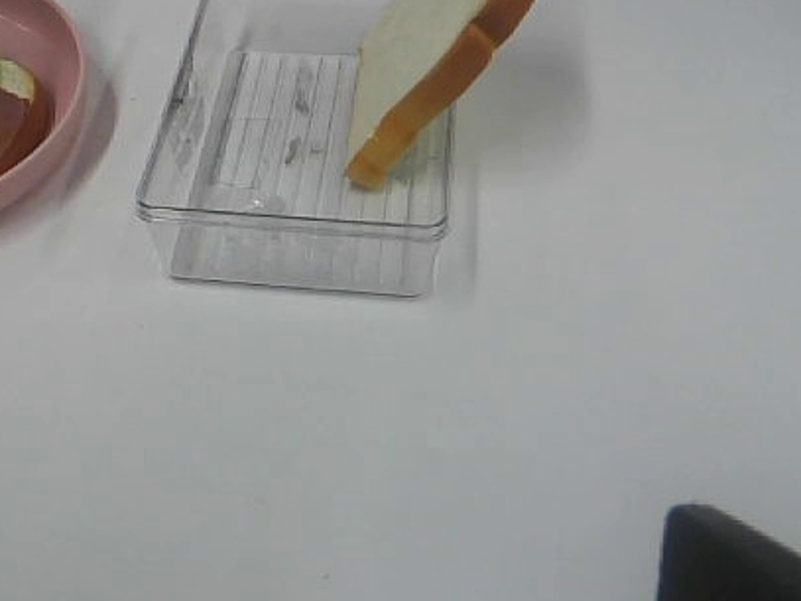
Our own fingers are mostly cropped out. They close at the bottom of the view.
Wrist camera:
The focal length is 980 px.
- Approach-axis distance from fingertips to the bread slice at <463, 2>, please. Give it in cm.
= 33.8
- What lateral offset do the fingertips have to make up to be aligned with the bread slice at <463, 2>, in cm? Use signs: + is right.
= 8.9
